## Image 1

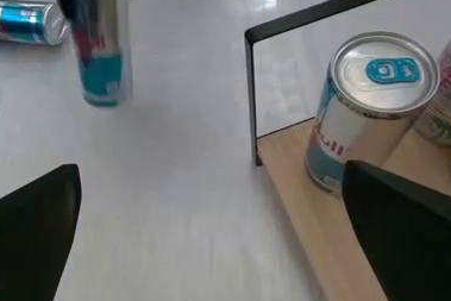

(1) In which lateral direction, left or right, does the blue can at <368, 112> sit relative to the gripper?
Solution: right
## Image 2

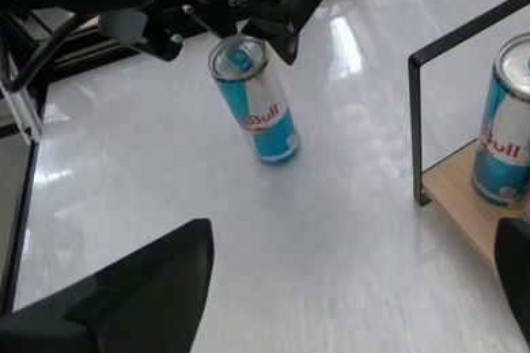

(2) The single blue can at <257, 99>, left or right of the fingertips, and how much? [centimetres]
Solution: left by 6 cm
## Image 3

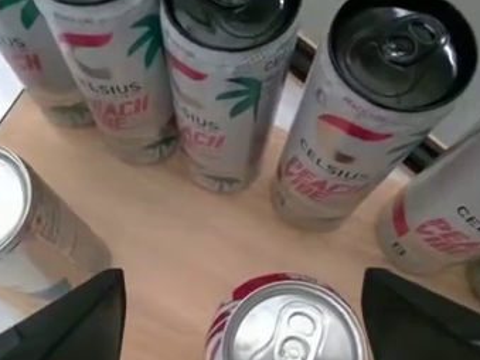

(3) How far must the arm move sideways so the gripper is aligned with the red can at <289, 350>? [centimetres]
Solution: right by 2 cm
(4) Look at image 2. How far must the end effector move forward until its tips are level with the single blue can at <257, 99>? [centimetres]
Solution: around 28 cm
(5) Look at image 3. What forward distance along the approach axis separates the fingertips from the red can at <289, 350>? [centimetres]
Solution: around 4 cm
